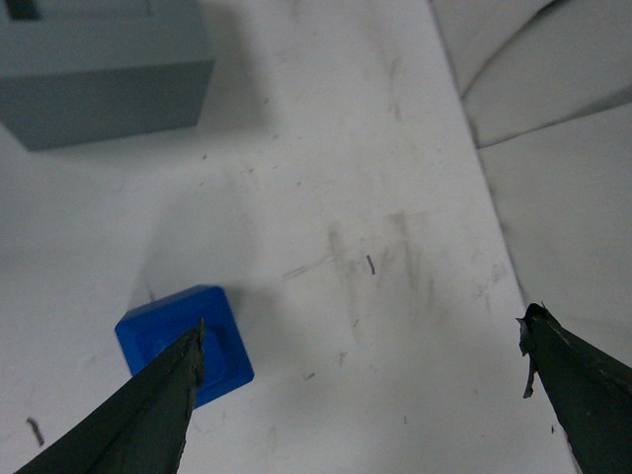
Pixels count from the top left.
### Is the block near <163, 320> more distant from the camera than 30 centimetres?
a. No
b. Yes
a.

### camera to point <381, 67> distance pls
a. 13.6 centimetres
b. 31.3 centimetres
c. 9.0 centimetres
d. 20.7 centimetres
b.

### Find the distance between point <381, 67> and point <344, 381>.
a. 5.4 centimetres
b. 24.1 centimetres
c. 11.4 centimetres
b.

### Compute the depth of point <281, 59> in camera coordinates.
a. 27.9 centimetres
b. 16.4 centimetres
a.

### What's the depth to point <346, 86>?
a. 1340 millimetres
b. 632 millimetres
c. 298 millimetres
c.

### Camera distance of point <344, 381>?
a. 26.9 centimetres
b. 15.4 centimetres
a.

